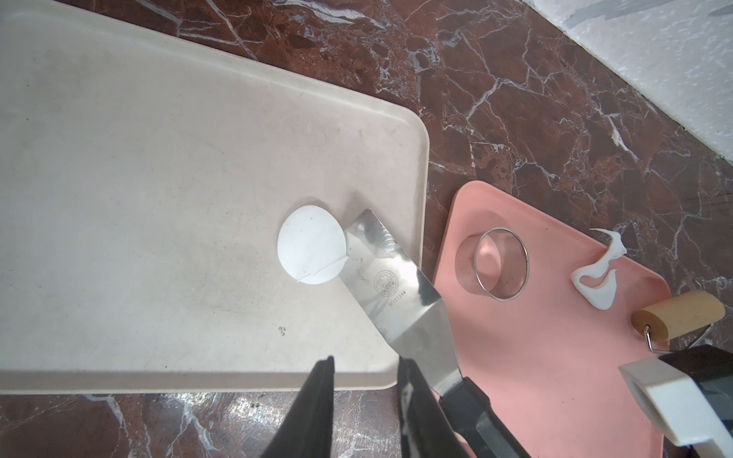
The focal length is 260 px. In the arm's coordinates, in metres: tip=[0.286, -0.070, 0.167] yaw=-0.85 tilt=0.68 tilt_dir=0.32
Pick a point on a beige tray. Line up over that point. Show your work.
Beige tray: at (159, 158)
Where the gripper would land: (315, 309)
Offset right in the picture ≈ -0.135 m
Offset up in the picture ≈ 0.122 m
Picture right, in the arm's axes = (cos(yaw), sin(yaw)) = (cos(-0.85), sin(-0.85)) = (0.660, -0.751)
Picture up, in the arm's axes = (-sin(yaw), cos(yaw)) = (0.751, 0.660)
Move = offset right × picture right + offset up × picture up = -0.135 × (0.660, -0.751) + 0.122 × (0.751, 0.660) = (0.003, 0.182) m
New position = tip + move = (0.286, -0.070) + (0.003, 0.182) = (0.289, 0.112) m
Distance to move = √(0.003² + 0.182²) = 0.182 m
Lined up to begin with (within 0.02 m)? 0.182 ≥ 0.02, so no
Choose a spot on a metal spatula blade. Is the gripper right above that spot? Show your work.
Metal spatula blade: at (391, 277)
Where the gripper would land: (315, 309)
Offset right in the picture ≈ 0.056 m
Offset up in the picture ≈ 0.028 m
Picture right, in the arm's axes = (cos(yaw), sin(yaw)) = (cos(-0.85), sin(-0.85)) = (0.660, -0.751)
Picture up, in the arm's axes = (-sin(yaw), cos(yaw)) = (0.751, 0.660)
Move = offset right × picture right + offset up × picture up = 0.056 × (0.660, -0.751) + 0.028 × (0.751, 0.660) = (0.058, -0.024) m
New position = tip + move = (0.286, -0.070) + (0.058, -0.024) = (0.344, -0.094) m
Distance to move = √(0.058² + (-0.024)²) = 0.063 m
Lined up (within 0.02 m)? 0.063 ≥ 0.02, so no
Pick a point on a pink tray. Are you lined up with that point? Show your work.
Pink tray: at (556, 377)
Where the gripper would land: (315, 309)
Offset right in the picture ≈ 0.290 m
Offset up in the picture ≈ -0.088 m
Picture right, in the arm's axes = (cos(yaw), sin(yaw)) = (cos(-0.85), sin(-0.85)) = (0.660, -0.751)
Picture up, in the arm's axes = (-sin(yaw), cos(yaw)) = (0.751, 0.660)
Move = offset right × picture right + offset up × picture up = 0.290 × (0.660, -0.751) + (-0.088) × (0.751, 0.660) = (0.125, -0.276) m
New position = tip + move = (0.286, -0.070) + (0.125, -0.276) = (0.411, -0.346) m
Distance to move = √(0.125² + (-0.276)²) = 0.303 m
Lined up (within 0.02 m)? 0.303 ≥ 0.02, so no
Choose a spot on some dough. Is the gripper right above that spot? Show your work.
Dough: at (599, 296)
Where the gripper would land: (315, 309)
Offset right in the picture ≈ 0.369 m
Offset up in the picture ≈ -0.001 m
Picture right, in the arm's axes = (cos(yaw), sin(yaw)) = (cos(-0.85), sin(-0.85)) = (0.660, -0.751)
Picture up, in the arm's axes = (-sin(yaw), cos(yaw)) = (0.751, 0.660)
Move = offset right × picture right + offset up × picture up = 0.369 × (0.660, -0.751) + (-0.001) × (0.751, 0.660) = (0.243, -0.278) m
New position = tip + move = (0.286, -0.070) + (0.243, -0.278) = (0.529, -0.348) m
Distance to move = √(0.243² + (-0.278)²) = 0.369 m
Lined up (within 0.02 m)? 0.369 ≥ 0.02, so no
